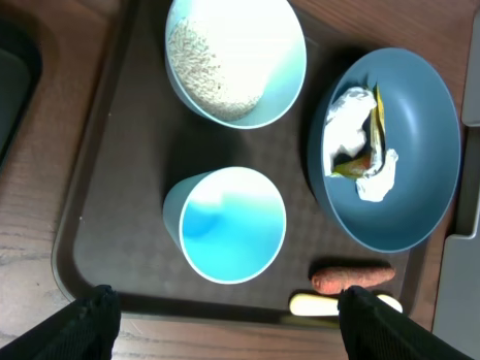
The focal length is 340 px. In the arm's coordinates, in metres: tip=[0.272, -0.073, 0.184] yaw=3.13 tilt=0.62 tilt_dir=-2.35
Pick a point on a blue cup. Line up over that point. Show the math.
Blue cup: pixel (223, 206)
Going straight down, the gripper lands at: (118, 220)
Gap right in the image ≈ 0.087 m
Gap up in the image ≈ 0.010 m
Image right, in the arm's axes = (cos(yaw), sin(yaw)) = (cos(3.13), sin(3.13)) = (-1.000, 0.012)
Image up, in the arm's axes = (-sin(yaw), cos(yaw)) = (-0.012, -1.000)
Move = gap right · image right + gap up · image up = 0.087 · (-1.000, 0.012) + 0.010 · (-0.012, -1.000) = (-0.087, -0.009) m
Target = tip + move = (0.272, -0.073) + (-0.087, -0.009) = (0.185, -0.082) m
Length of the move = √((-0.087)² + (-0.009)²) = 0.087 m
Lined up already (within 0.02 m)? 0.087 ≥ 0.02, so no
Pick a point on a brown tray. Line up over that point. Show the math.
Brown tray: pixel (153, 144)
Going straight down, the gripper lands at: (118, 220)
Gap right in the image ≈ 0.027 m
Gap up in the image ≈ 0.061 m
Image right, in the arm's axes = (cos(yaw), sin(yaw)) = (cos(3.13), sin(3.13)) = (-1.000, 0.012)
Image up, in the arm's axes = (-sin(yaw), cos(yaw)) = (-0.012, -1.000)
Move = gap right · image right + gap up · image up = 0.027 · (-1.000, 0.012) + 0.061 · (-0.012, -1.000) = (-0.028, -0.061) m
Target = tip + move = (0.272, -0.073) + (-0.028, -0.061) = (0.244, -0.134) m
Length of the move = √((-0.028)² + (-0.061)²) = 0.067 m
Lined up already (within 0.02 m)? 0.067 ≥ 0.02, so no
